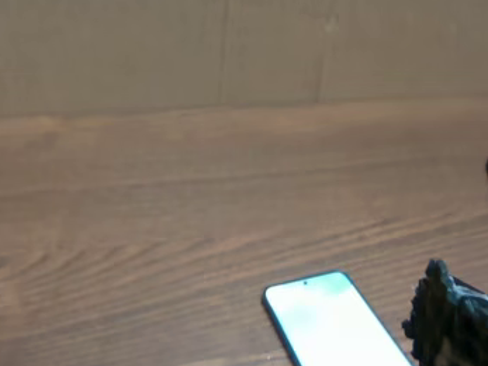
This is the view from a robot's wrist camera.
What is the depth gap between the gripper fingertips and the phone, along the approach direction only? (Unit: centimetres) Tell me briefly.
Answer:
15.0 centimetres more.
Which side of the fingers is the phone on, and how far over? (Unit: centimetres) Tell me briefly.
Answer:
For the phone: 9.8 centimetres right.
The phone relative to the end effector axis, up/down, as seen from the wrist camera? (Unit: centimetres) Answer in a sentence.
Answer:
You need 20.5 centimetres down.
